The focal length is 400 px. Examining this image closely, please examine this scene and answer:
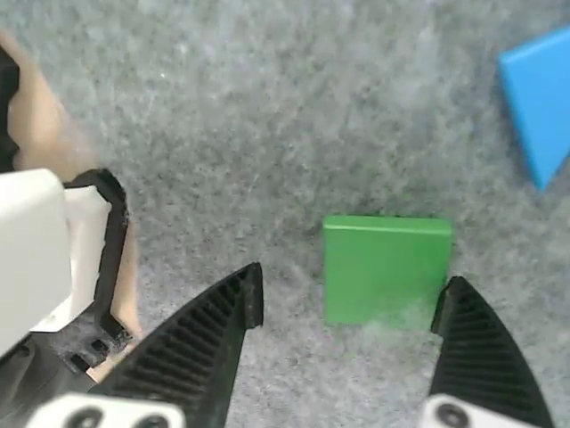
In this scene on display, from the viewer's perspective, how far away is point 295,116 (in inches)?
4.51

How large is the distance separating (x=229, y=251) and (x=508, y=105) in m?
0.092

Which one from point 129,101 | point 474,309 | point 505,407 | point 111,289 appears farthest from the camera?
point 111,289

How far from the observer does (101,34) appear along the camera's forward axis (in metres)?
0.115

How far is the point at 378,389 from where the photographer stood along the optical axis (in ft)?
0.491

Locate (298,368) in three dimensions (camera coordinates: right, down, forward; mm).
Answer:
(7, 60, 153)

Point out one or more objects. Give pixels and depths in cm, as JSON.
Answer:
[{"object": "green square", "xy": [386, 266], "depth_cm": 11.7}]

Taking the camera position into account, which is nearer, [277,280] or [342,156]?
[342,156]

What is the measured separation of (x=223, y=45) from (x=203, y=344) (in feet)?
0.255

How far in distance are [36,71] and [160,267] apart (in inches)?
2.89

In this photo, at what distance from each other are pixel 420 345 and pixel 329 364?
0.033 m

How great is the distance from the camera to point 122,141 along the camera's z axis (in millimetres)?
127

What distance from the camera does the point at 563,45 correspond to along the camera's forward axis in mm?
90

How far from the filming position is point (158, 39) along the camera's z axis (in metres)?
0.113

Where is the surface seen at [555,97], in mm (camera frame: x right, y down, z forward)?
(64, -26, 95)

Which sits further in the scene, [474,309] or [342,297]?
[342,297]

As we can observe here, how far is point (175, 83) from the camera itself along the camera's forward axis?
0.117 m

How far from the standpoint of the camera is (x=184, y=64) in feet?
0.374
